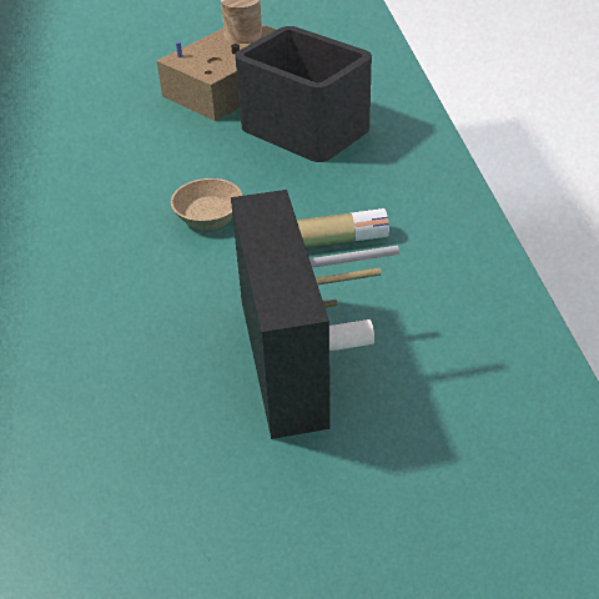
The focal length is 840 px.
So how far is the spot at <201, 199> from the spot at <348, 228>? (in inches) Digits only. 5
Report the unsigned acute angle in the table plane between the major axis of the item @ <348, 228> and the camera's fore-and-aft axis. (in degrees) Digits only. 82
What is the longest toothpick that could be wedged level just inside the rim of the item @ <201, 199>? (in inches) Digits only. 2
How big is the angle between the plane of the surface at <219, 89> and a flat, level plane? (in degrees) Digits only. 89
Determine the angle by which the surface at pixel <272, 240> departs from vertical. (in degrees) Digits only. 90
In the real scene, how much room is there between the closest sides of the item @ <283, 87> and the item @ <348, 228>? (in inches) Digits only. 4
